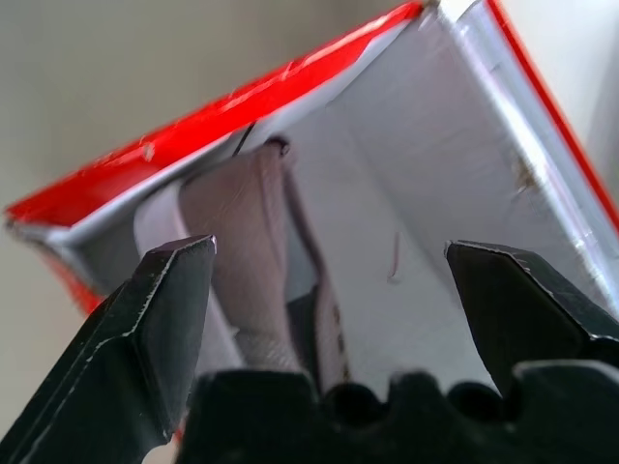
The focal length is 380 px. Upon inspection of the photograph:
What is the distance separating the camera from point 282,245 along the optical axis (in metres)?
0.170

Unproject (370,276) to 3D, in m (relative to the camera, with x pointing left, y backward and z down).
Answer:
(-0.033, -0.191, 0.023)

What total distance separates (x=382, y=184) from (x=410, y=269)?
4.7 centimetres

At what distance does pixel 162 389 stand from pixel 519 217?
142mm

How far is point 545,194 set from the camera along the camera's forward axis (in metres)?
0.137

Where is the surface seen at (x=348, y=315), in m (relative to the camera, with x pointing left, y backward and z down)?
(-0.021, -0.181, 0.040)

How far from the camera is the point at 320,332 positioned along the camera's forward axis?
0.171 m

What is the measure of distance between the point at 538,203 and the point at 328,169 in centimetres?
9.4

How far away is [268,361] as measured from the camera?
139 mm

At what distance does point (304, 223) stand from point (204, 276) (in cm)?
8.9

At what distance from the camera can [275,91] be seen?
0.387 ft

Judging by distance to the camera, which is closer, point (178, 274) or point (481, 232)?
point (178, 274)

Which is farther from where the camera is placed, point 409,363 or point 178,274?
point 409,363

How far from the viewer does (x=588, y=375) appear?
0.051m

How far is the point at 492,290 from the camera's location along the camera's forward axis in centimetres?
8.1

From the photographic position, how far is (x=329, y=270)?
0.181m

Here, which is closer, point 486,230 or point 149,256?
point 149,256

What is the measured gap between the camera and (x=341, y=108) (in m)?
0.192

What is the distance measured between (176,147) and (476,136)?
0.356 feet

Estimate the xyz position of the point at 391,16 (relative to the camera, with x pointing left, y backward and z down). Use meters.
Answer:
(-0.029, -0.127, -0.072)

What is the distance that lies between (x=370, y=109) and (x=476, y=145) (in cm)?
5.4
